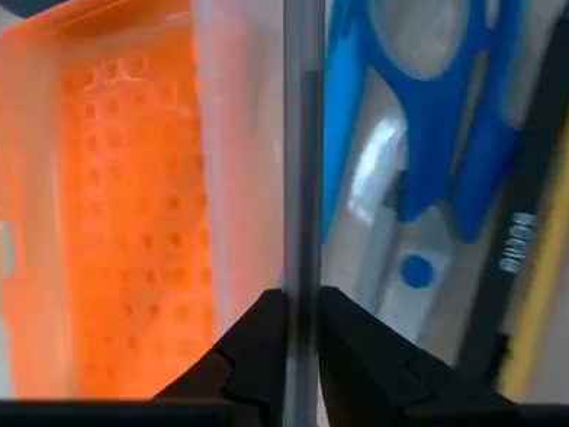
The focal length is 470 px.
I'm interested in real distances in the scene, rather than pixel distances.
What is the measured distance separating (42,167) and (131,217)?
60mm

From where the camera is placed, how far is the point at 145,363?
0.23m

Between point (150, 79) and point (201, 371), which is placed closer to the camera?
point (201, 371)

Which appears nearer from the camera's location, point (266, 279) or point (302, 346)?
point (302, 346)

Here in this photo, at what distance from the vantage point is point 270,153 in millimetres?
188

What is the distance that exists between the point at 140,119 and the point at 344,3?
0.11 m

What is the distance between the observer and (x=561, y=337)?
0.493 feet

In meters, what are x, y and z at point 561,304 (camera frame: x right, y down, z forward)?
(0.087, 0.029, 0.150)

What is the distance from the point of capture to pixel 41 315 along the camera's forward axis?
23.8 centimetres

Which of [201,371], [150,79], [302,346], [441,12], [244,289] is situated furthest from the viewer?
[150,79]

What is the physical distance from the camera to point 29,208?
23.9 centimetres

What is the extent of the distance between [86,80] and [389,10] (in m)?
0.16

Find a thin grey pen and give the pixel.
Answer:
(299,124)

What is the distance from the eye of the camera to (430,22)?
154 millimetres

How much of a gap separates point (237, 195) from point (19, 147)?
0.454ft

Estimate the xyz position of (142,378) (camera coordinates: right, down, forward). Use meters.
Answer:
(-0.071, 0.082, 0.228)

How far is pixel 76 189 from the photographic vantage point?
0.24 m

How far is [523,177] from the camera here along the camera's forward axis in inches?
5.51
